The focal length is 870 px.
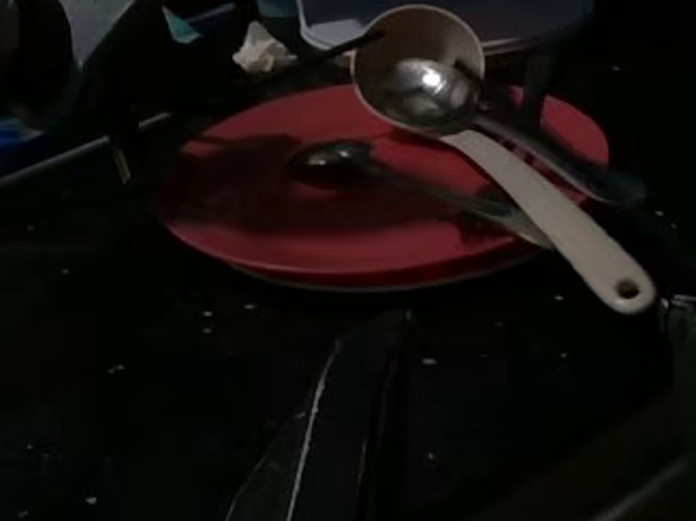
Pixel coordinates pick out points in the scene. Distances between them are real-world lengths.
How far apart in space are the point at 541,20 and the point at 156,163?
0.880ft

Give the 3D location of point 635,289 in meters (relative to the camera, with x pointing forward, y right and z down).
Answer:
(0.312, 0.107, 0.011)

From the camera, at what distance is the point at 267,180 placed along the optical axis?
0.445m

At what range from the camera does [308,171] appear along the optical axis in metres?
0.449

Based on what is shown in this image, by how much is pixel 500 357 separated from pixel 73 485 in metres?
0.145

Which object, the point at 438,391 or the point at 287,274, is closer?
the point at 438,391

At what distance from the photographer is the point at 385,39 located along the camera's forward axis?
473 millimetres

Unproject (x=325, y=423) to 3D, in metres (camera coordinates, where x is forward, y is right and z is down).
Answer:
(0.083, -0.002, 0.015)

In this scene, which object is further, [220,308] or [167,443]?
[220,308]

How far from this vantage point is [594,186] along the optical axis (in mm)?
367

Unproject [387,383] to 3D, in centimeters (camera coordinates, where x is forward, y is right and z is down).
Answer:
(9.0, 0.4, 1.2)

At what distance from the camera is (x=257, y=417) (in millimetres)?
295

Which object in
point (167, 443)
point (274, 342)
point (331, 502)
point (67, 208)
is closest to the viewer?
point (331, 502)

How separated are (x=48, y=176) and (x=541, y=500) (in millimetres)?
321

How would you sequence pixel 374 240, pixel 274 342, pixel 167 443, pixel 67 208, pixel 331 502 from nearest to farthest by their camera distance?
1. pixel 331 502
2. pixel 167 443
3. pixel 274 342
4. pixel 374 240
5. pixel 67 208

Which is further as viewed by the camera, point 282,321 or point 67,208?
point 67,208

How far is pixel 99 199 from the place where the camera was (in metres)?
0.449

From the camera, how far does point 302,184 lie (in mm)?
439

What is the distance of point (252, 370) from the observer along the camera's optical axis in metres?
0.318

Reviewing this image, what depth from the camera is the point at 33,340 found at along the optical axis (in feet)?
1.143

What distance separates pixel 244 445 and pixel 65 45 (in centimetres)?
19.9

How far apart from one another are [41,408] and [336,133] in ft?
0.760
